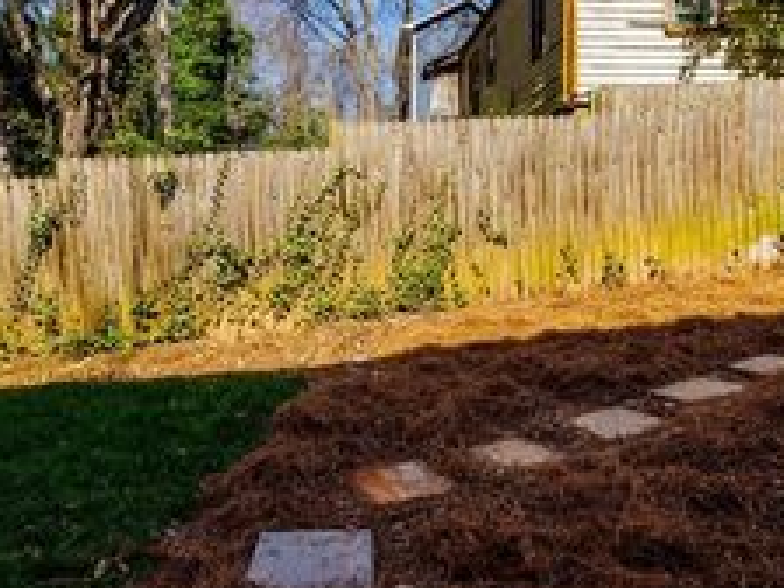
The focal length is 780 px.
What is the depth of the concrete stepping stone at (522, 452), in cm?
307.6
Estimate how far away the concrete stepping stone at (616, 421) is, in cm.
335.4
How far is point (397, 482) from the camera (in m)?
2.89
